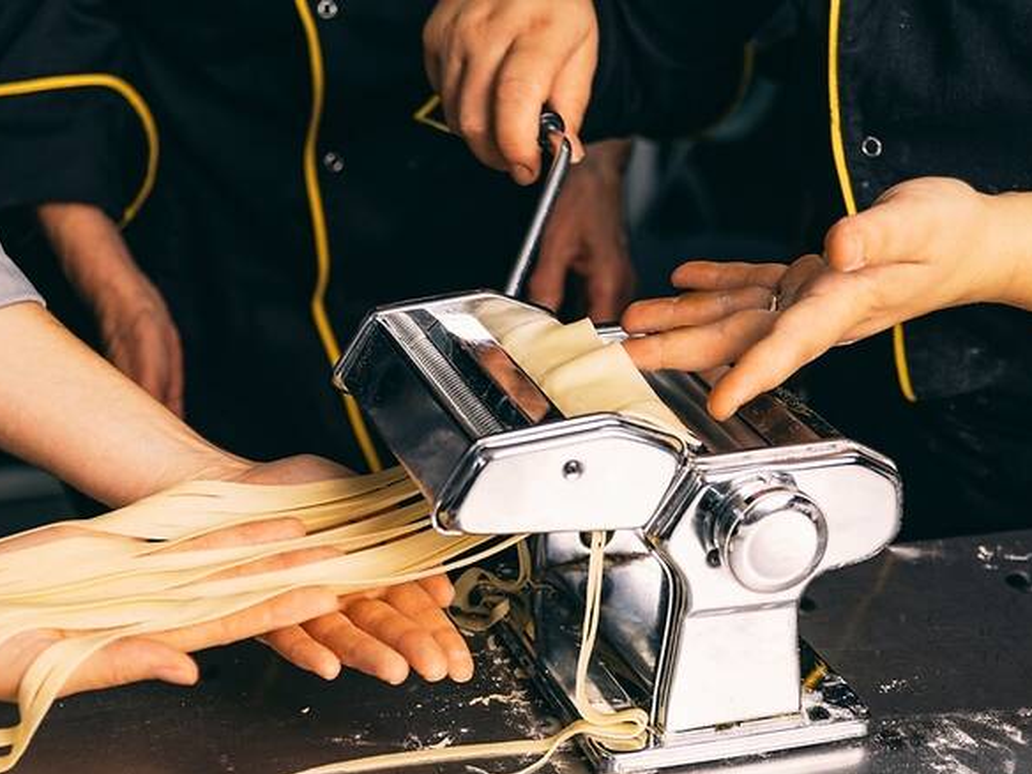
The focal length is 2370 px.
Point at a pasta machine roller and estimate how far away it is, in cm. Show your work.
Pixel: (660, 515)
Opposite edges: (363, 329), (866, 711)
Apparent size = √((866 − 363)² + (711 − 329)²) = 632 px
Real size ≈ 26.0 cm
Depth = focal length × real size ÷ apparent size = 2370 × 26.0 ÷ 632 = 97.5 cm
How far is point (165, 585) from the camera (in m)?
1.055
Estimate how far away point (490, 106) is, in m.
1.184
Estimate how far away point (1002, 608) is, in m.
1.107
